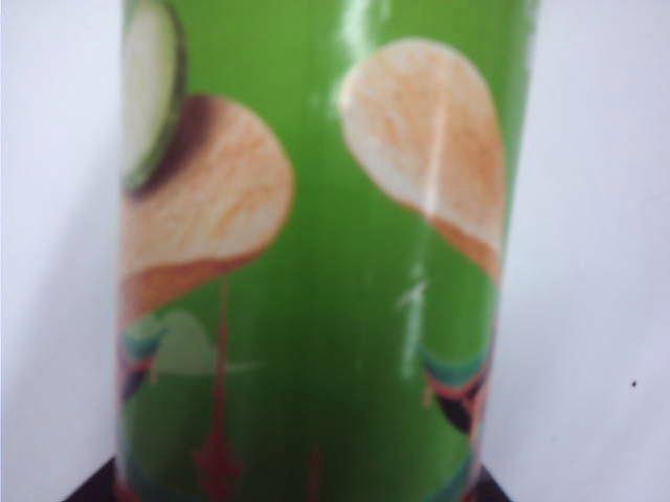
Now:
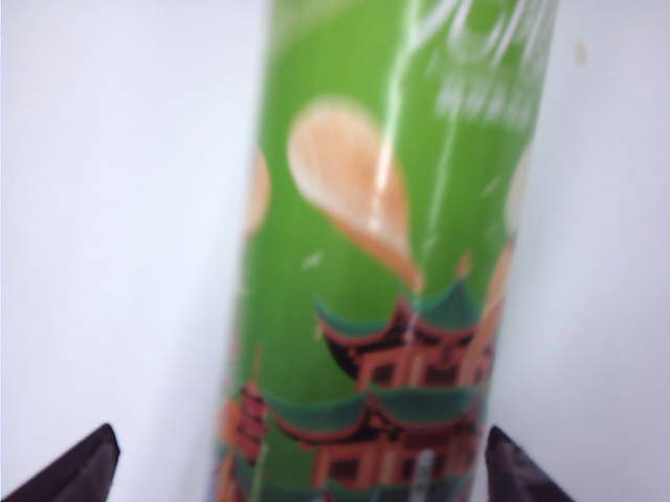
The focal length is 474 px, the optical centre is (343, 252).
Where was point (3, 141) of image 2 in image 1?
out of view
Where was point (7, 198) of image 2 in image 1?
out of view
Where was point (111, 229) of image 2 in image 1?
out of view
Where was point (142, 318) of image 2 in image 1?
out of view
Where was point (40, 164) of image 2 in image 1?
out of view
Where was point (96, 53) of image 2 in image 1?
out of view
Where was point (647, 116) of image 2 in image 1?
out of view
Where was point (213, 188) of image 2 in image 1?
out of view
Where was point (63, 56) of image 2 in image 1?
out of view
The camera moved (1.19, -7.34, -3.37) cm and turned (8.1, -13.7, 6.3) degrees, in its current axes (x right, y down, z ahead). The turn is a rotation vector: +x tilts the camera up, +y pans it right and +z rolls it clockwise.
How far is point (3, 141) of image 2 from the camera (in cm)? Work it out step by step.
Same point in image 1: out of view, so can't triangulate
Depth by eye ~ 18.9 cm
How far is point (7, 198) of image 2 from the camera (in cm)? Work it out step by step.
Same point in image 1: out of view, so can't triangulate
Depth by eye ~ 19.0 cm
